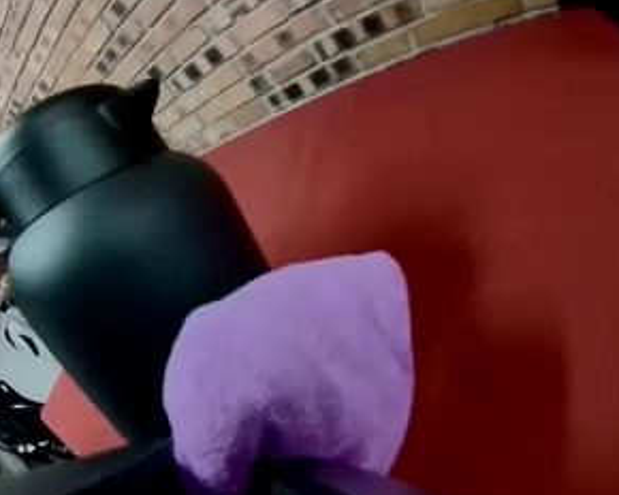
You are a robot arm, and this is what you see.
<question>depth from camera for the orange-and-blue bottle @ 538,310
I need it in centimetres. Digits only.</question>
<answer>orange-and-blue bottle not found</answer>
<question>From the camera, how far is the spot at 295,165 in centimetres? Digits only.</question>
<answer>42.2</answer>
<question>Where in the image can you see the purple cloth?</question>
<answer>295,368</answer>
